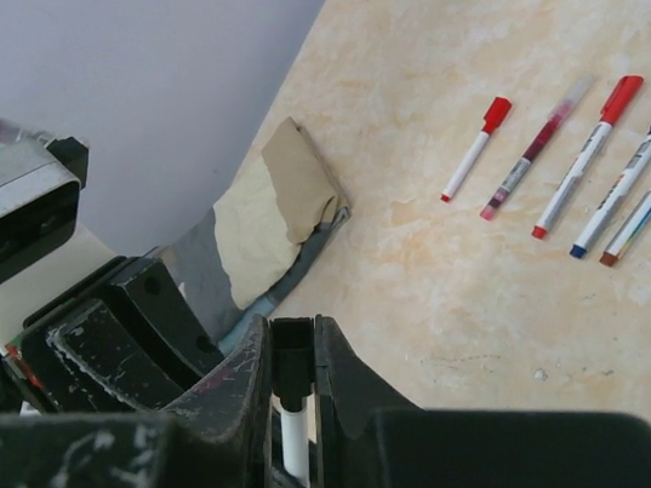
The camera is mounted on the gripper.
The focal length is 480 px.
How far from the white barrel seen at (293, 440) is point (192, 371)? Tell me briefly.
Close to 0.053 metres.

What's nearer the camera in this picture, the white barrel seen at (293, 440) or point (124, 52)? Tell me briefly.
The white barrel seen at (293, 440) is closest.

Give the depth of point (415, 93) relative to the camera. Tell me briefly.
The camera is 0.526 metres from point (415, 93).

